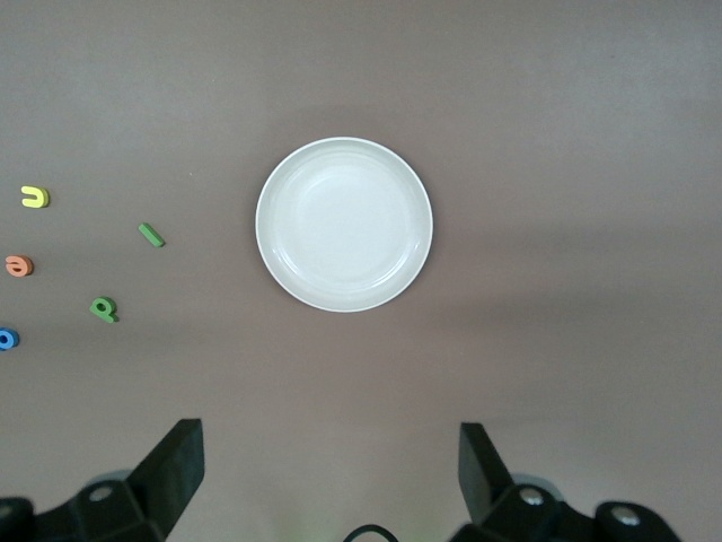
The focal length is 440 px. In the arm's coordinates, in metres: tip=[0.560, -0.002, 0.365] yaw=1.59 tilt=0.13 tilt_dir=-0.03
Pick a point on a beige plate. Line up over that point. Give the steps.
Beige plate: at (343, 224)
Where the gripper would land: (353, 248)
Gap right in the picture ≈ -0.010 m
Gap up in the picture ≈ 0.028 m
Picture right, in the arm's axes = (cos(yaw), sin(yaw)) = (cos(1.59), sin(1.59)) = (-0.019, 1.000)
Picture up, in the arm's axes = (-sin(yaw), cos(yaw)) = (-1.000, -0.019)
Move = gap right × picture right + gap up × picture up = -0.010 × (-0.019, 1.000) + 0.028 × (-1.000, -0.019) = (-0.028, -0.011) m
Target = tip + move = (0.560, -0.002) + (-0.028, -0.011) = (0.532, -0.013) m
Length of the move = √((-0.028)² + (-0.011)²) = 0.030 m
Lined up before the move (within 0.02 m)? 0.030 ≥ 0.02, so no
